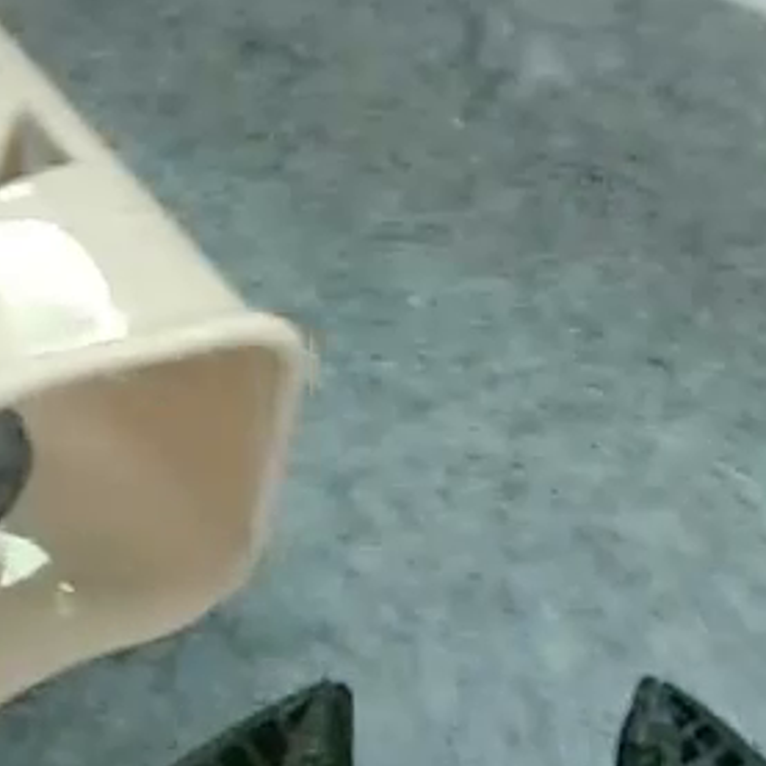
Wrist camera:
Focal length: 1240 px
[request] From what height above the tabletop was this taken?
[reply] 17.6 centimetres
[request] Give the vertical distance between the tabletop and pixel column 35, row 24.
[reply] 0.0 centimetres
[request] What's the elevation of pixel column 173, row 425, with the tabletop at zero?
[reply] 2.2 centimetres
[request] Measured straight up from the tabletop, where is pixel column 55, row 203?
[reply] 7.2 centimetres
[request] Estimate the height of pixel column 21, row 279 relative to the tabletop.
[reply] 7.3 centimetres
